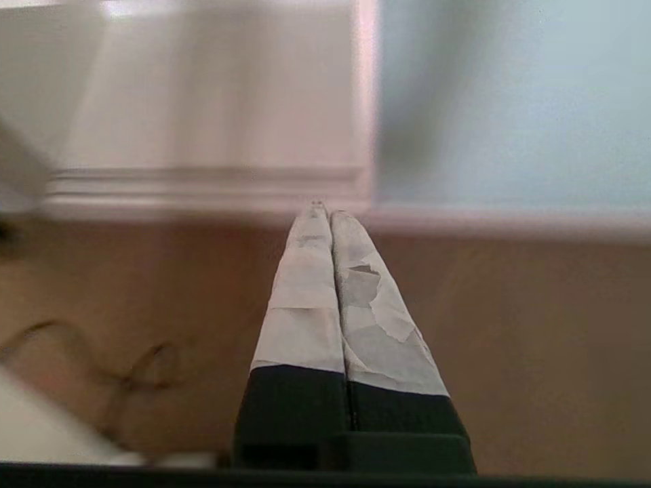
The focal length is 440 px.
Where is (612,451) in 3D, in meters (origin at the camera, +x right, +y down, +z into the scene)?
(0.476, 0.347, 0.769)

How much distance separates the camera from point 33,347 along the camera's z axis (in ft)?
3.015

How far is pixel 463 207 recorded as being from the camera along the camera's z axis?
868 mm

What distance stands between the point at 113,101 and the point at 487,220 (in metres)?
0.935

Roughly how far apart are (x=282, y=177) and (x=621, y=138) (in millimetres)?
596

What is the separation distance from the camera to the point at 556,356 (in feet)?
2.737

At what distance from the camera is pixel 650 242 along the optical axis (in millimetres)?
909

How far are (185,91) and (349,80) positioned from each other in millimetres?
404

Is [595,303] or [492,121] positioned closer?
[492,121]

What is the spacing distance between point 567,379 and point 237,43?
1.041m

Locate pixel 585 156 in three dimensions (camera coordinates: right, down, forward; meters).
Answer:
(0.387, -0.132, 0.689)

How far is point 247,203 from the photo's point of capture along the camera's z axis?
0.942m

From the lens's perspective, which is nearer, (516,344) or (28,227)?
(516,344)

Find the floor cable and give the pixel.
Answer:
[126, 383]

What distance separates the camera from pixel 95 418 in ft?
2.805

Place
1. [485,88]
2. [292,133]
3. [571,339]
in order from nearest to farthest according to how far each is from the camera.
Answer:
[485,88] → [571,339] → [292,133]

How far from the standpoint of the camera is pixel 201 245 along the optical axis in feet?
3.238

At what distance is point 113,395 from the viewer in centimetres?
87.1
